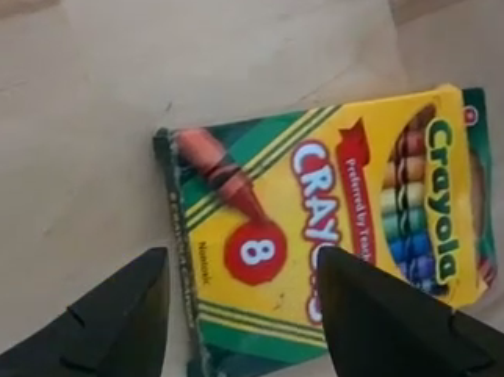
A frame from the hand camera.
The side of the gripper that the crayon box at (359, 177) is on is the right.
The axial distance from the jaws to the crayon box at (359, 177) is 39 mm.
